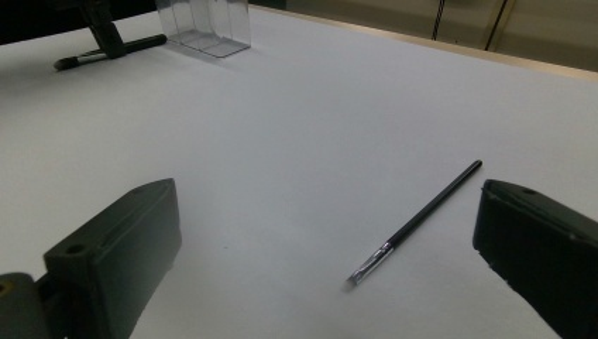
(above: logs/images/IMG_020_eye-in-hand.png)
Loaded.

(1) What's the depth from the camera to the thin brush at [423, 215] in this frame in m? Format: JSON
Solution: {"estimate_m": 0.192}
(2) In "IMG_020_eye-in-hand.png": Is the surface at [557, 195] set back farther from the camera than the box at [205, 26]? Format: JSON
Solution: {"estimate": false}
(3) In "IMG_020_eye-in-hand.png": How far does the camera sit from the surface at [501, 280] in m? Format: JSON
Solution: {"estimate_m": 0.160}
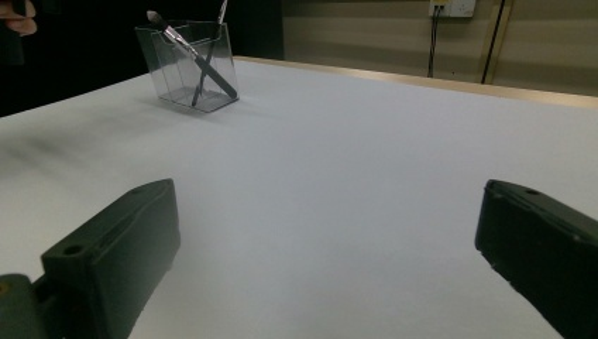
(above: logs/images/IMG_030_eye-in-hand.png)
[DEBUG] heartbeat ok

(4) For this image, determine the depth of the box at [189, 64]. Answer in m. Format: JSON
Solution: {"estimate_m": 0.371}
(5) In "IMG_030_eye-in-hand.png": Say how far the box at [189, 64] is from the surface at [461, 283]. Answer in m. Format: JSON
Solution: {"estimate_m": 0.356}
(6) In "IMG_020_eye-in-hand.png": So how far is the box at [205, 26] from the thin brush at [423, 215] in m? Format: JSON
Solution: {"estimate_m": 0.337}
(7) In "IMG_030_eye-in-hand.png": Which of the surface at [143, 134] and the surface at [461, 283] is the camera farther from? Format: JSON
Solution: {"estimate": "surface at [143, 134]"}
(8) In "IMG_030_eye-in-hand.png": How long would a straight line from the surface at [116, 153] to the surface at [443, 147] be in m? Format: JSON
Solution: {"estimate_m": 0.337}
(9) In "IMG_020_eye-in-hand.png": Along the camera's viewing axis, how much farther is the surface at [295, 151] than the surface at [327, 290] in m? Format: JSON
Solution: {"estimate_m": 0.088}
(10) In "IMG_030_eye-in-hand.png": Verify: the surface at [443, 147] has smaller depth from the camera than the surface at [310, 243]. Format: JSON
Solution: {"estimate": false}
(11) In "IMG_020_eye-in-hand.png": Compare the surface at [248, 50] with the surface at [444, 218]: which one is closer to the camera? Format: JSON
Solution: {"estimate": "surface at [444, 218]"}
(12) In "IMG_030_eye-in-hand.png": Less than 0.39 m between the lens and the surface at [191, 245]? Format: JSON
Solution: {"estimate": true}
